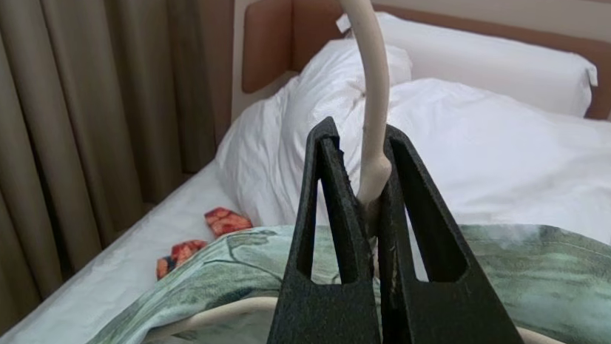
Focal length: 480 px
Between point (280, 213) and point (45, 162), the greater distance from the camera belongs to point (45, 162).
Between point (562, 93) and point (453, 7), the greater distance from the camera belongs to point (453, 7).
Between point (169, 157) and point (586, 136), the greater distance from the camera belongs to point (169, 157).
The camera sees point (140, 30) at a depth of 1.88 meters.
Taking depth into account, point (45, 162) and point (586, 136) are 1.65 meters apart.
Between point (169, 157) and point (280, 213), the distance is 1.18 meters.
